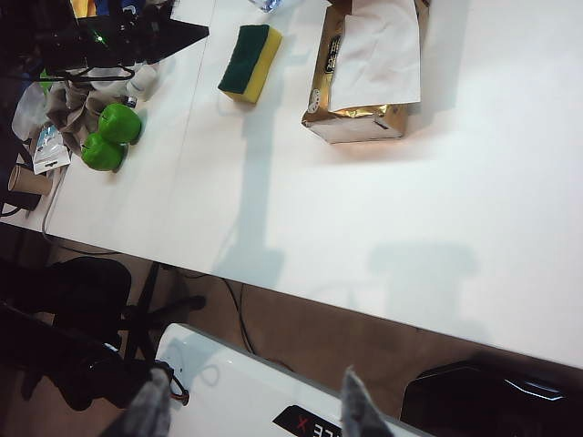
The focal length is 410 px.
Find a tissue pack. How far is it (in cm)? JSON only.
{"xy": [379, 122], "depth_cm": 38.7}
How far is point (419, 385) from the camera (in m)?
1.01
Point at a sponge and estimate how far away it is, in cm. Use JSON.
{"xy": [258, 41], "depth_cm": 58.8}
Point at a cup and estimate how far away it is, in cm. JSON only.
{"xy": [23, 181], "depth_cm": 122.1}
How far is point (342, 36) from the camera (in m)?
0.41
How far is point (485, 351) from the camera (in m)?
1.01
